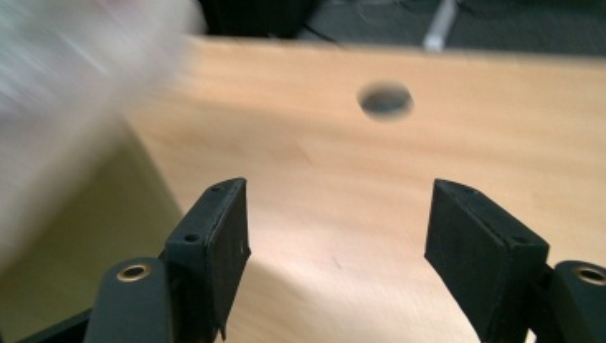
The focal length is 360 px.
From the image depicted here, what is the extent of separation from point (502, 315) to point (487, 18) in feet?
5.799

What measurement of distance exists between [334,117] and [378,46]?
4.324 feet

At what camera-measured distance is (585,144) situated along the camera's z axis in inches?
10.75

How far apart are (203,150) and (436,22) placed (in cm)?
147.4

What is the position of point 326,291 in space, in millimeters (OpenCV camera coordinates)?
(15, 80, 237)

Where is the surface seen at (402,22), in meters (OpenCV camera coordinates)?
(0.448, -0.675, 1.629)

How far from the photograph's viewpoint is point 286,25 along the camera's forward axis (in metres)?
1.618

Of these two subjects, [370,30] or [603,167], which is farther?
[370,30]

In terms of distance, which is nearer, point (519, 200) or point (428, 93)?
point (519, 200)

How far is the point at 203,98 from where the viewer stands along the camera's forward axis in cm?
40.2

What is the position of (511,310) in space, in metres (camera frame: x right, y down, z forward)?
(0.041, 0.028, 0.069)

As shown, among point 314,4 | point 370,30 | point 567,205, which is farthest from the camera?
point 314,4

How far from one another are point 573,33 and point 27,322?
5.781ft

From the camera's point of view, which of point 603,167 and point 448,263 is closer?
point 448,263

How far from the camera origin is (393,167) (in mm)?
292

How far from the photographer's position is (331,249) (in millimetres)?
255

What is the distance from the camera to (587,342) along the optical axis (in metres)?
0.049

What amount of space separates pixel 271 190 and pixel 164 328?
0.246 m

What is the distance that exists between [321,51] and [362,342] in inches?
12.58

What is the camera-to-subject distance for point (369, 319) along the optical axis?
220mm

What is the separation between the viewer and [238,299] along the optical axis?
0.244 meters

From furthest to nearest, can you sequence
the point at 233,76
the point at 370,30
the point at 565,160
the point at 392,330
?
the point at 370,30 > the point at 233,76 > the point at 565,160 > the point at 392,330

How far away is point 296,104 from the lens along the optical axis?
36.5cm
